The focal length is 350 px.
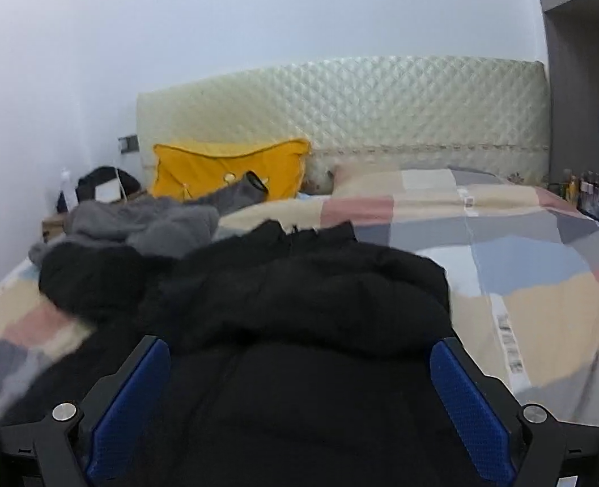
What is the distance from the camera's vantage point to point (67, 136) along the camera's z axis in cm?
146.9

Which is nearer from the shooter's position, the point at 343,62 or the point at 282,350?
the point at 282,350

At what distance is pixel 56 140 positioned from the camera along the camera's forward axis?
1402 mm

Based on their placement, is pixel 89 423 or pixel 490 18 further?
pixel 490 18

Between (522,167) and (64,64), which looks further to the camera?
(64,64)

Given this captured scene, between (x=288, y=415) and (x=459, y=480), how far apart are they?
0.532 ft

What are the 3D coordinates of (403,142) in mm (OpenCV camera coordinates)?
(377, -367, 1188)

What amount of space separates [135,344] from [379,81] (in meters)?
1.14

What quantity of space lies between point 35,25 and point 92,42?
354 millimetres

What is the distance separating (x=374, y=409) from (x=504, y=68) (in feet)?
4.16

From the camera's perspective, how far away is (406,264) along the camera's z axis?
492 millimetres

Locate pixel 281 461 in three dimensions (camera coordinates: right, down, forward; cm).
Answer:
(-1.3, 17.2, 23.5)

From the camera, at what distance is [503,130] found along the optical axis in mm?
1083

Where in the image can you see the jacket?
[300, 319]

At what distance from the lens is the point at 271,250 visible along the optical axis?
0.64 metres

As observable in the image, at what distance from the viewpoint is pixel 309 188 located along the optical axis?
4.298 ft

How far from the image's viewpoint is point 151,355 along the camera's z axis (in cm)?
10.1

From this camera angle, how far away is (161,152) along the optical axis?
1.28m
